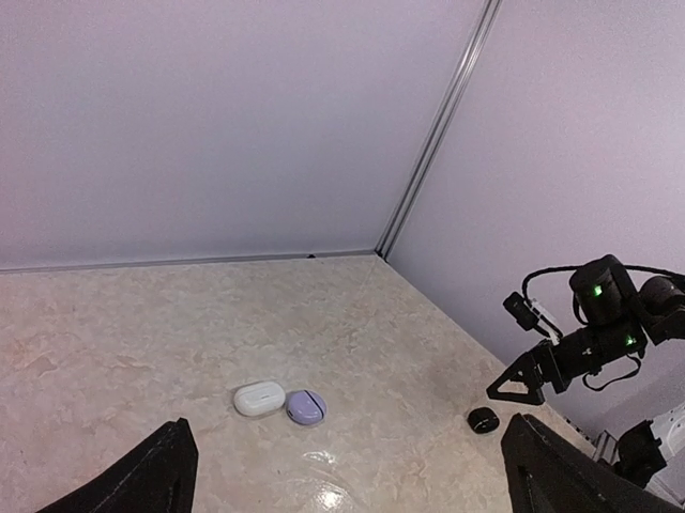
The spot at pixel 164,16 is at a depth of 41.2 centimetres.
Between the spot at pixel 334,83 and the spot at pixel 426,434, the one that lies farther from the camera is the spot at pixel 334,83.
Measured from the camera, the spot at pixel 139,306 is 49.9 centimetres away.
The camera is separated from the spot at pixel 78,478 by 25.6 centimetres.
The z-distance from the camera to the spot at pixel 103,92 is 42.0 centimetres.
Looking through the camera, the spot at pixel 285,28 is about 53.4 centimetres away.
